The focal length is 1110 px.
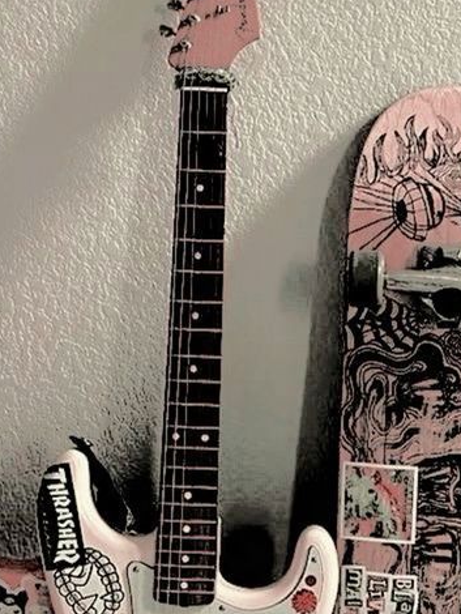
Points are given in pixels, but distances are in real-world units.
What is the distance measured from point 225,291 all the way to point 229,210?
0.36 feet

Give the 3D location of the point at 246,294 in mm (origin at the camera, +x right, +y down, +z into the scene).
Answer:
(22, -17, 1509)

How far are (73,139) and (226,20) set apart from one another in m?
0.28

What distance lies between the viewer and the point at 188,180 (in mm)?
1374

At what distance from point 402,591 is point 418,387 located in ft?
0.87

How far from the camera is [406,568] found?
1.42 metres

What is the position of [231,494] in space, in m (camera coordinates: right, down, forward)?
(0.00, 0.26, 1.52)

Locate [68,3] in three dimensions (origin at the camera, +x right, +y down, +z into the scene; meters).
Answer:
(-0.22, -0.40, 1.50)

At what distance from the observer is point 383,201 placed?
1.42m

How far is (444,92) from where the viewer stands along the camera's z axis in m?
1.43

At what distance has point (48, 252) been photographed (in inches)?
60.2

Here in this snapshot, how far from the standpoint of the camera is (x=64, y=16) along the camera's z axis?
1.50 m

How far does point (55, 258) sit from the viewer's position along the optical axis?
1.53m

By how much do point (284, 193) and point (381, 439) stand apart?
353 mm

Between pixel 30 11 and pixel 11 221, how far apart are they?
0.28 meters

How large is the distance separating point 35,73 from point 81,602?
0.70 meters

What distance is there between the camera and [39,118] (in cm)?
152

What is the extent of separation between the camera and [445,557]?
55.8 inches
